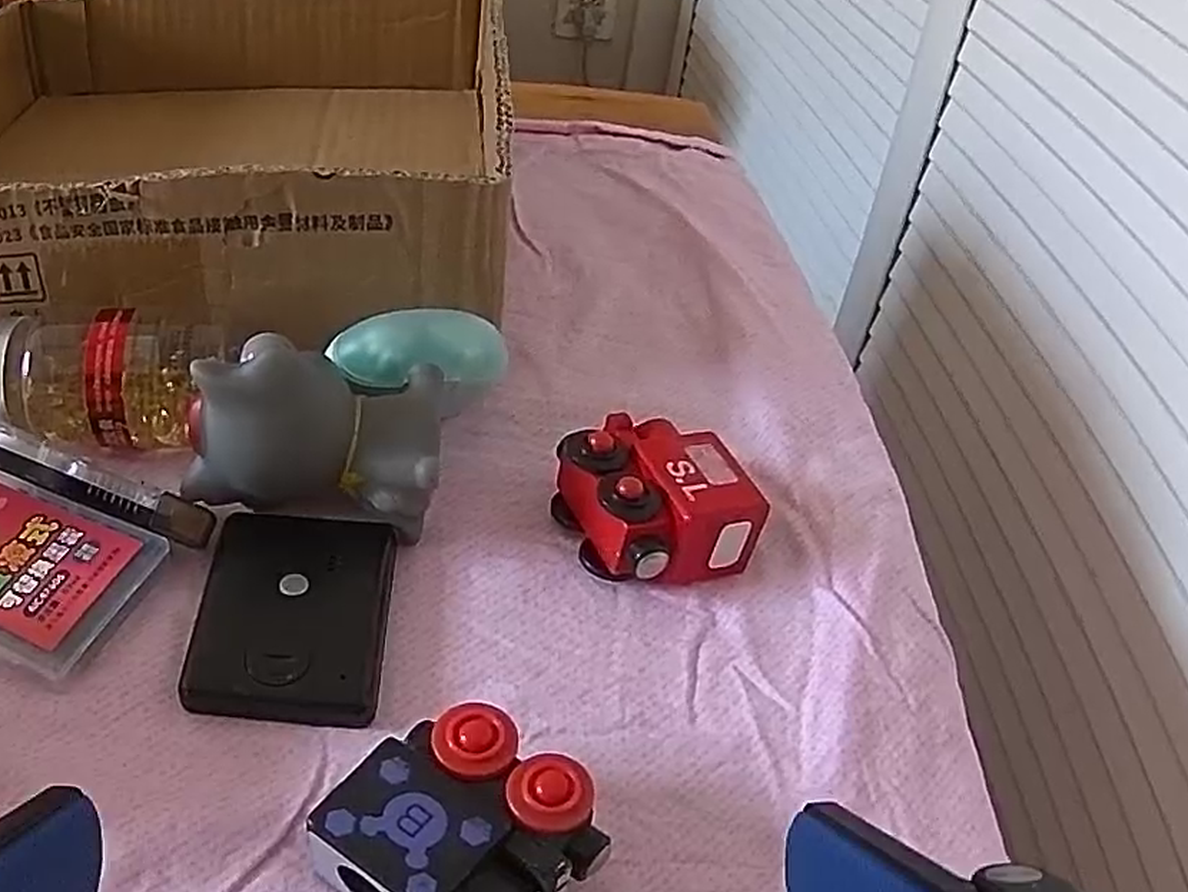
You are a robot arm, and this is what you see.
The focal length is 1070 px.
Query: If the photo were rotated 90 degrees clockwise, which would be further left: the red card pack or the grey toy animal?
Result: The red card pack
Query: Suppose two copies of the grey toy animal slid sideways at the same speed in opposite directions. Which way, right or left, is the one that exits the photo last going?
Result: Right
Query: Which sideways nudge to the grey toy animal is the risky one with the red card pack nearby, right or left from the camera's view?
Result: Left
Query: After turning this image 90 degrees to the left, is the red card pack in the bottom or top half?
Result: Bottom
